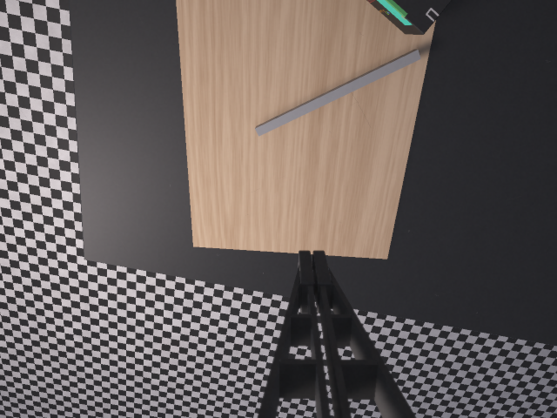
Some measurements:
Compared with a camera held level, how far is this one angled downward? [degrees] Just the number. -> 64
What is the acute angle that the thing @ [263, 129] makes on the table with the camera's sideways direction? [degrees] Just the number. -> 26
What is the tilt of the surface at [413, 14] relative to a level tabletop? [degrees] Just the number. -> 0
